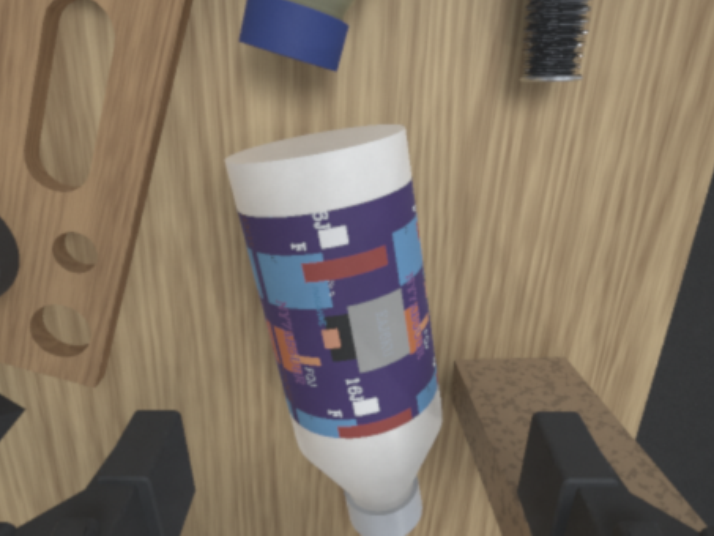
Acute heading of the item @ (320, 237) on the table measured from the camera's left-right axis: 81 deg
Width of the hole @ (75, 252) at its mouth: 16 millimeters
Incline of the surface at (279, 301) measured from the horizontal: 41 deg
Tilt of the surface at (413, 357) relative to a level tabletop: 43 deg
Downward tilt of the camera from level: 68 deg
